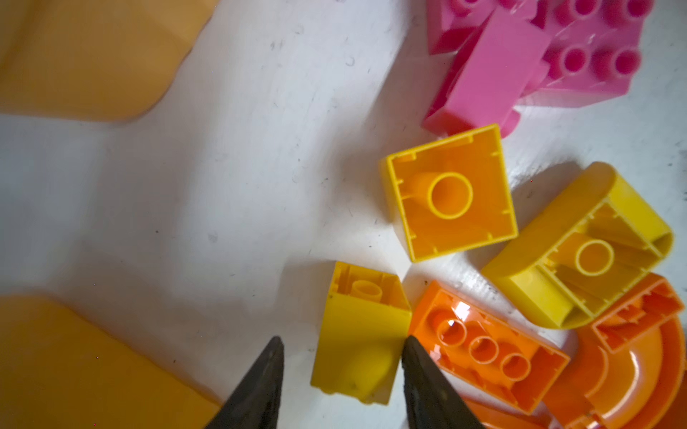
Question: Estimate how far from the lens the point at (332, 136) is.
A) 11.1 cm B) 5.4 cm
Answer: A) 11.1 cm

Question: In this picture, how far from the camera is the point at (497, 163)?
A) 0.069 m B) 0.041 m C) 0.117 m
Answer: A) 0.069 m

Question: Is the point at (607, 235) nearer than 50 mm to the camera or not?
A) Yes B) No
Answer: B) No

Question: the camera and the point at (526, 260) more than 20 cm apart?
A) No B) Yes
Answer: A) No

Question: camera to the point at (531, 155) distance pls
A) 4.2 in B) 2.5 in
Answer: A) 4.2 in

